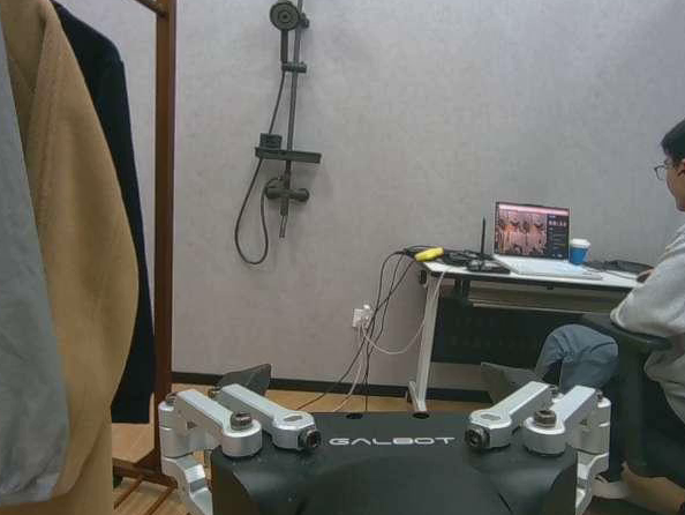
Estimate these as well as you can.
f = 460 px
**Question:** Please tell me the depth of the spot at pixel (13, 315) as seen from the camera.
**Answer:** 52.3 centimetres

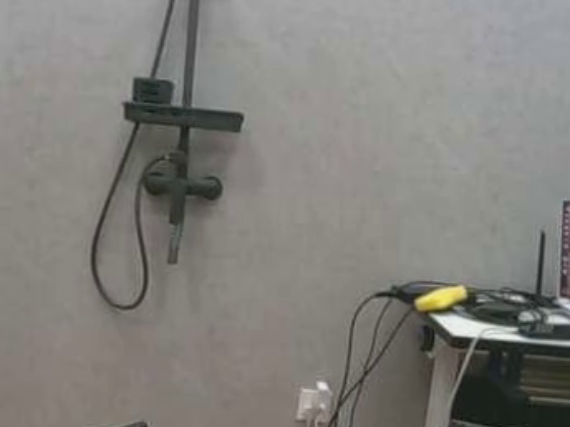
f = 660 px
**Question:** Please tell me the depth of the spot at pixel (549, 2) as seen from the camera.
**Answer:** 163.7 centimetres

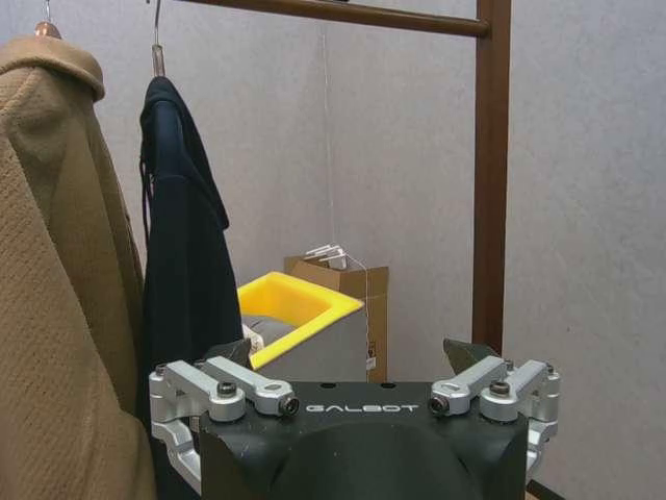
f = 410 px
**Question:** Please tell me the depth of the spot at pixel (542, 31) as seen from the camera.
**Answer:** 120.3 centimetres

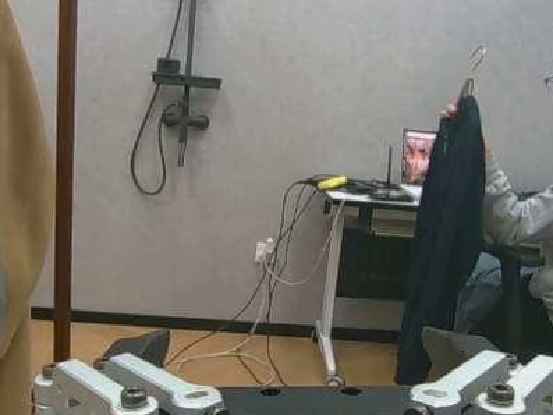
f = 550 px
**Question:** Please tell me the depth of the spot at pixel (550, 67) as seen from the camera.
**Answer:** 234.4 centimetres

